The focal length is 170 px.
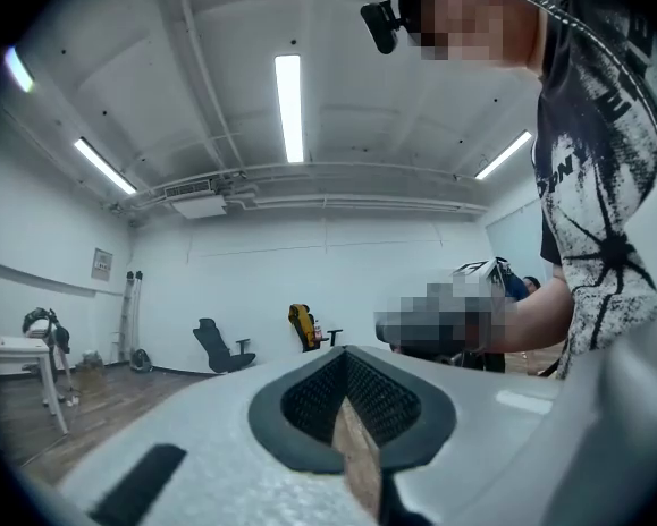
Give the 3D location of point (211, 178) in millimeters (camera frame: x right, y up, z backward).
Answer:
(-1898, 1360, -2344)

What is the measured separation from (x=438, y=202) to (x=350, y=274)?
2.28m

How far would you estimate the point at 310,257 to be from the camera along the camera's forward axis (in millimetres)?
3025

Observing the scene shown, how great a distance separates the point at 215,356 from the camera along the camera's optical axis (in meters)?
2.10

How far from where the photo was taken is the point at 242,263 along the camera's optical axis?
291.2cm

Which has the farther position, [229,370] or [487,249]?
[487,249]

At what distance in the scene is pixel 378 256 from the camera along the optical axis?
3117mm

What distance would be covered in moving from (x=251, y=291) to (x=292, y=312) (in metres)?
0.87

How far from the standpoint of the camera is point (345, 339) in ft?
8.88

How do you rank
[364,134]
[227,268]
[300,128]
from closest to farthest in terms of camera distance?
[300,128] < [364,134] < [227,268]

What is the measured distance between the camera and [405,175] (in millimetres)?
3171

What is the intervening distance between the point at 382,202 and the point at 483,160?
2.68 m

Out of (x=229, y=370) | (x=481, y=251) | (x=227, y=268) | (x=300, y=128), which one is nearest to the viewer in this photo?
(x=300, y=128)

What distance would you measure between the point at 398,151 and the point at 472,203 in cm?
232.0

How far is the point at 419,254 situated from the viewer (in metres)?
3.19

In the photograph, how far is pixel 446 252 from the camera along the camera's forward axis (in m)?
3.26

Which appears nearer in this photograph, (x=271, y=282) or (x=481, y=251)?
(x=271, y=282)

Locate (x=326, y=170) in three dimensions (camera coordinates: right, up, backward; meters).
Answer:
(-0.054, 1.650, -2.852)

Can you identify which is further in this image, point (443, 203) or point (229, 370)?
point (443, 203)

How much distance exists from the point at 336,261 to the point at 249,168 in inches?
80.11

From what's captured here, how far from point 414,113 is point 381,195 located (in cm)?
146.6

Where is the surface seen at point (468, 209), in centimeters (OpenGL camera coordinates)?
(313.6, 124.1, -310.6)

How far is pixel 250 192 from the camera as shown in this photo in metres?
2.67
